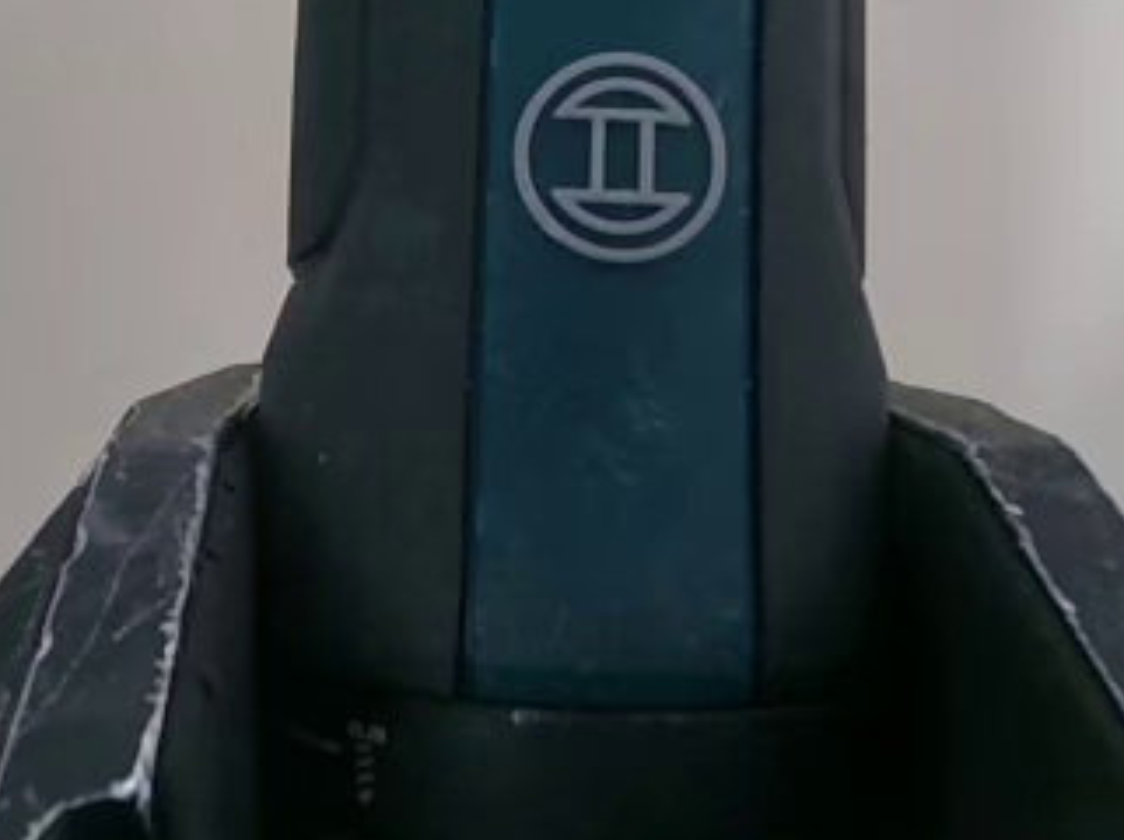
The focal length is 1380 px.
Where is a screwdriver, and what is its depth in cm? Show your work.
Location: (572, 404)
Edges: (293, 246), (860, 238)
Span in pixels = sqrt((860 - 293)^2 + (246 - 238)^2) = 567 px
True span ≈ 3.2 cm
Distance = focal length * true span / span in pixels = 1380 * 3.2 / 567 = 7.8 cm
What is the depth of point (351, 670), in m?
0.073
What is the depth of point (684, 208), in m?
0.074
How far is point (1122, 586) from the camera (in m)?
0.065
